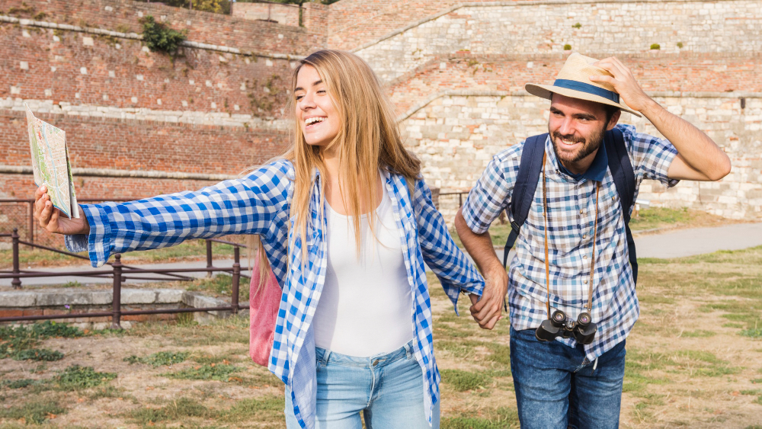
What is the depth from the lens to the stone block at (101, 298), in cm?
897.7
